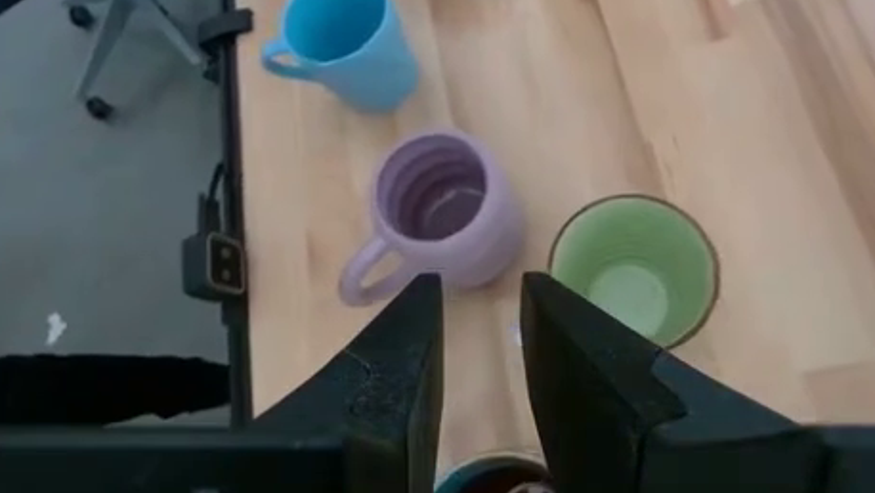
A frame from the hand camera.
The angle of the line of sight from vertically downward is 22°.
